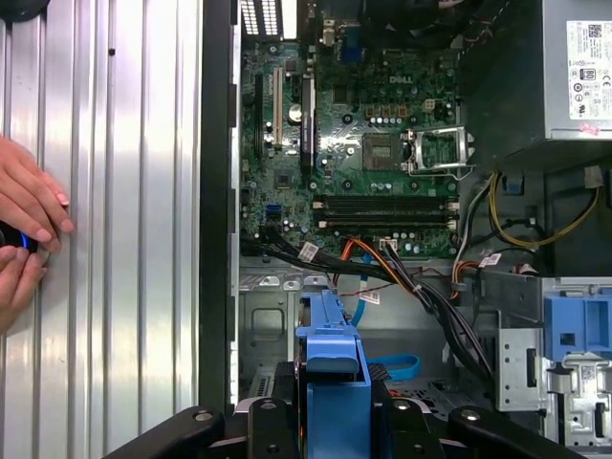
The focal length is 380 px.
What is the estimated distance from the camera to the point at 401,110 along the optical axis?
0.429 metres

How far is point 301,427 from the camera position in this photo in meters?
0.130

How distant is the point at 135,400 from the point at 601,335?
456 millimetres

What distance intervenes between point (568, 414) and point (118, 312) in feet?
1.452

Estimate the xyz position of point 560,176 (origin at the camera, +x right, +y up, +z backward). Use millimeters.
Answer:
(283, 65, -413)

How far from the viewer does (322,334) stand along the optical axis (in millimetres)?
147

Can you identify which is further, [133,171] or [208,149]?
[133,171]

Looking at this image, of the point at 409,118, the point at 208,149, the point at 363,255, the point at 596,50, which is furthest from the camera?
the point at 409,118

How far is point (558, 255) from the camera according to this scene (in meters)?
0.411

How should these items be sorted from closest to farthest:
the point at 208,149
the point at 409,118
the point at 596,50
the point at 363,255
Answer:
the point at 208,149, the point at 596,50, the point at 363,255, the point at 409,118

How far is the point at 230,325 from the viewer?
0.878 ft

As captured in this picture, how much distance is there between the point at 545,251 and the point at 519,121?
0.173 meters

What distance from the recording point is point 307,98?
0.380 metres

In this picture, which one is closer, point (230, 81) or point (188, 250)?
point (230, 81)

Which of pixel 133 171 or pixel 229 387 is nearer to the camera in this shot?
pixel 229 387

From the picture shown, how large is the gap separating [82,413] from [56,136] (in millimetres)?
323

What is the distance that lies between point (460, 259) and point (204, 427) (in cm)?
37.3

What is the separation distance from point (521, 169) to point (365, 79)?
0.197m

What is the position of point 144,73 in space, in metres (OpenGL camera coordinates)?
(-0.189, 0.192, -0.446)

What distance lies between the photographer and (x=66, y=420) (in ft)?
1.405

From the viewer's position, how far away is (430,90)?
1.416ft

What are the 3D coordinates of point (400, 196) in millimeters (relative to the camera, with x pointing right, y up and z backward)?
(107, 43, -422)

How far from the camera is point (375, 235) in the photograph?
41.7cm
